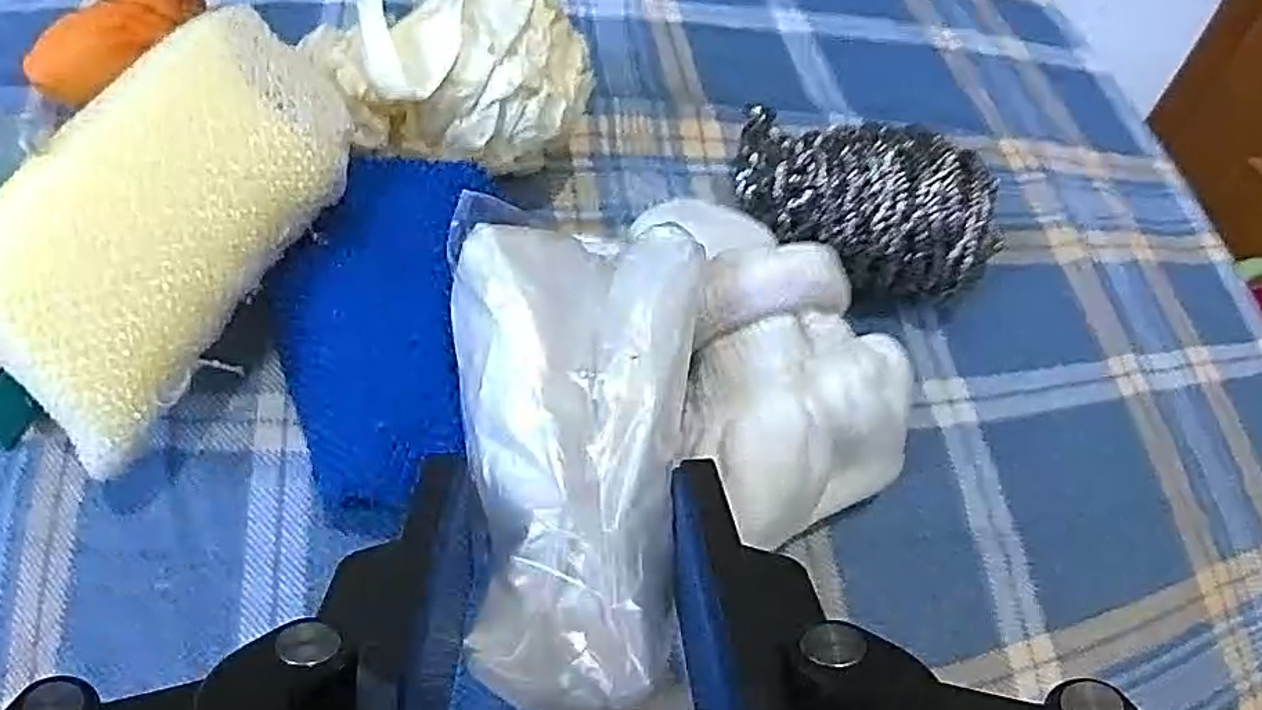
- Hit the steel scourer sideways toward the farthest side edge of the frame. Which way is that, left or right?
- left
- Which edge of the image, left or right, should be trimmed inward to remove the yellow sponge while keeping the steel scourer?
- left
